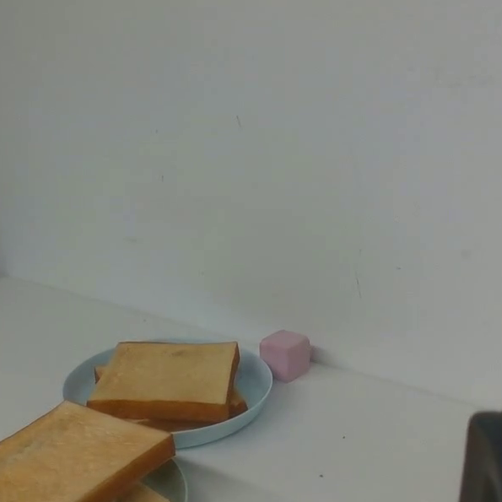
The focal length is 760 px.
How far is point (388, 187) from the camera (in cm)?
64.5
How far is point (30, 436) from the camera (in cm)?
55.7
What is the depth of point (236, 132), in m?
0.72
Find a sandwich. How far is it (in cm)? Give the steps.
Position in the image: (168, 380)
Edges: (97, 382), (233, 382)
Size in pixels = 233 - 97 = 136 px
Real size: about 11.6 cm
Depth = focal length * real size / size in pixels = 760 * 11.6 / 136 = 64.8 cm
